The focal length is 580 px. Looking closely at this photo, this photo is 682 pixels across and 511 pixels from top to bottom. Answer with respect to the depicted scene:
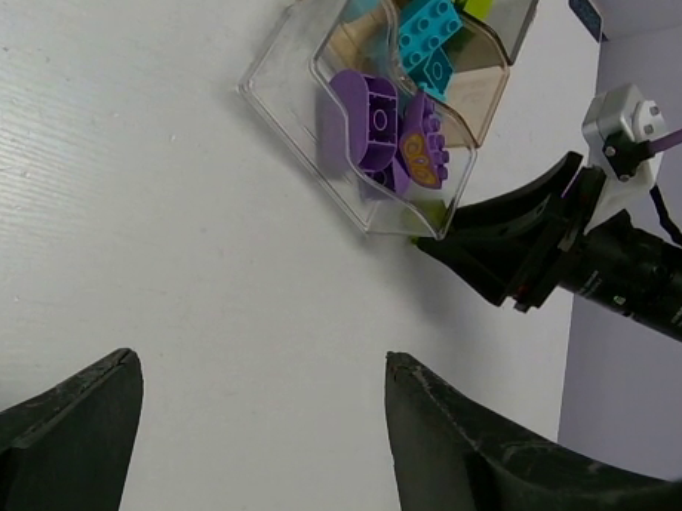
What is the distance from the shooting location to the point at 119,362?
12.9 centimetres

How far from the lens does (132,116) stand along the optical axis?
29.9 cm

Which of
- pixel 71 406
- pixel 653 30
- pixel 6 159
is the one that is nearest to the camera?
pixel 71 406

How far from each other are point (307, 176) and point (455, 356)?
9.85 inches

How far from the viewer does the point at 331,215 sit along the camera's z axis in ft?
1.368

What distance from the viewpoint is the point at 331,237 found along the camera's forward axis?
41.7 centimetres

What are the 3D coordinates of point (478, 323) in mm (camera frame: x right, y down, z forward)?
(133, 67, 581)

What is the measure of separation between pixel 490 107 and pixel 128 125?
27.6cm

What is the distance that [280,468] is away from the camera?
38.4 centimetres

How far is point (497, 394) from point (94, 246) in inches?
18.42

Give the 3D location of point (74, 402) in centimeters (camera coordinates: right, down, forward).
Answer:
(-4.8, 2.6, 9.9)

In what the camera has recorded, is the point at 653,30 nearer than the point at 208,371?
No

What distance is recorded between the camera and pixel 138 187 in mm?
302

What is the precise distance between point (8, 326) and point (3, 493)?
0.210 metres

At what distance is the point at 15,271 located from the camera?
0.254 m

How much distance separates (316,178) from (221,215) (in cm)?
8.6

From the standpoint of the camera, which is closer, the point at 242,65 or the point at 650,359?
the point at 242,65

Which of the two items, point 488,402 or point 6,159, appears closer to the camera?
point 6,159

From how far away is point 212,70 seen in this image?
338mm

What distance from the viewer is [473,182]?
1.865 ft

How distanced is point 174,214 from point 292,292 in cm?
10.4

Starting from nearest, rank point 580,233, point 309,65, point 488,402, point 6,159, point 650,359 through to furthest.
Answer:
point 6,159
point 309,65
point 580,233
point 488,402
point 650,359

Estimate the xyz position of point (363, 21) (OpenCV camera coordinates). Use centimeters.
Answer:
(1.4, -14.6, 37.8)
